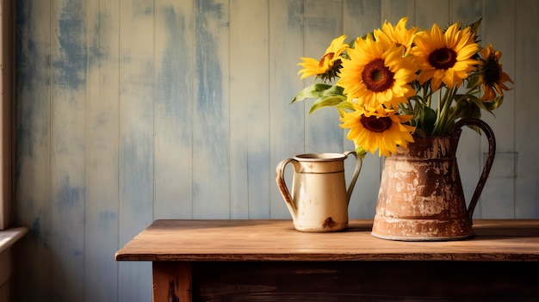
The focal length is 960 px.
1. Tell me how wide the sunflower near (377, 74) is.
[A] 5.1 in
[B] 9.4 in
[A]
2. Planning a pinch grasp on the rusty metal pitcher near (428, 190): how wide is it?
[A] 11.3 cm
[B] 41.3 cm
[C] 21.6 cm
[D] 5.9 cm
[C]
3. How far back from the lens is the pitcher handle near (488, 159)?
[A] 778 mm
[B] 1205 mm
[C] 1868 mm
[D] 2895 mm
[C]
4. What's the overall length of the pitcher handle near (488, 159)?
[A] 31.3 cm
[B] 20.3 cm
[B]
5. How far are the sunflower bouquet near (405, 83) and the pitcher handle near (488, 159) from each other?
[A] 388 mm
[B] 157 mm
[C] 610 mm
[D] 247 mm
[D]
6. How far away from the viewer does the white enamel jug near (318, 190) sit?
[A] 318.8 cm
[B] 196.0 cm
[B]
